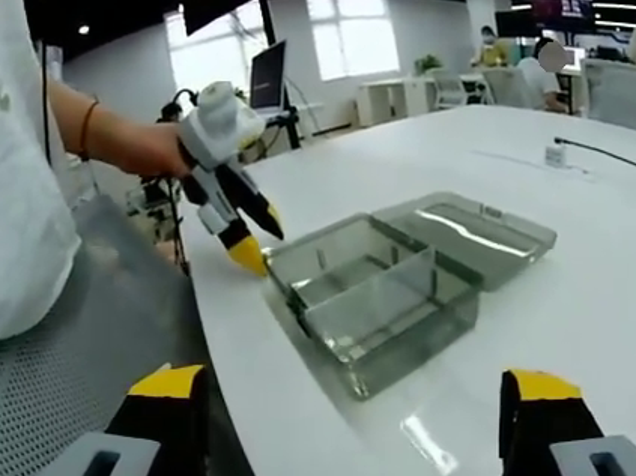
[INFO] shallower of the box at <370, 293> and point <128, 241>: The box at <370, 293>
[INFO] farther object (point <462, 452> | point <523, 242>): Point <523, 242>
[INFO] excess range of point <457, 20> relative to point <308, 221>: 462.3cm
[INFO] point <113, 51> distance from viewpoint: 358.2cm
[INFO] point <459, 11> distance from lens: 501.4cm
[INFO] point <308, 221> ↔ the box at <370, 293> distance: 24.6cm
